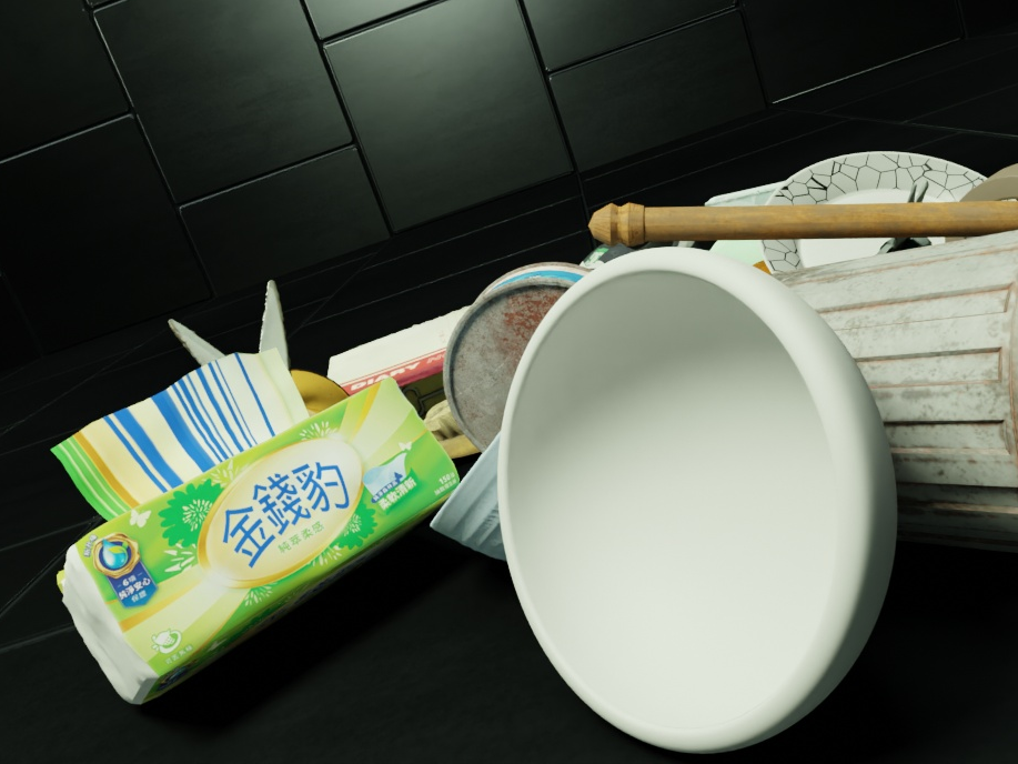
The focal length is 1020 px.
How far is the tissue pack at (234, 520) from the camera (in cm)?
55.6
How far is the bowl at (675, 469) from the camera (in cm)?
38.0
